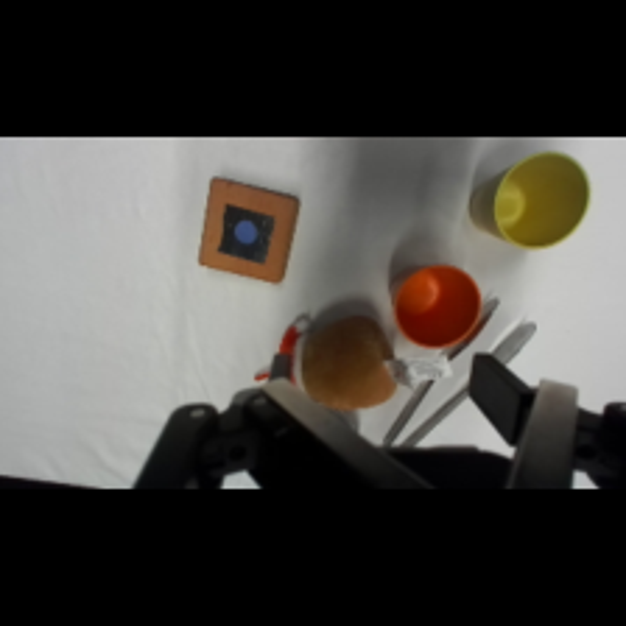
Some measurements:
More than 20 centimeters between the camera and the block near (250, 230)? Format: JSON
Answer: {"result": true}
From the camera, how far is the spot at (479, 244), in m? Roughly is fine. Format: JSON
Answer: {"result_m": 0.38}
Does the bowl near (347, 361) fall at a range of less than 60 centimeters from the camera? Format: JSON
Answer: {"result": true}
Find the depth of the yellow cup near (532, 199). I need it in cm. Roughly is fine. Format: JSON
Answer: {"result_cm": 35}
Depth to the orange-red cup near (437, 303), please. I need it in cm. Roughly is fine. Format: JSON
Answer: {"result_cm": 38}
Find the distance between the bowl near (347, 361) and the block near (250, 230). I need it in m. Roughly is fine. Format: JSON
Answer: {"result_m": 0.17}
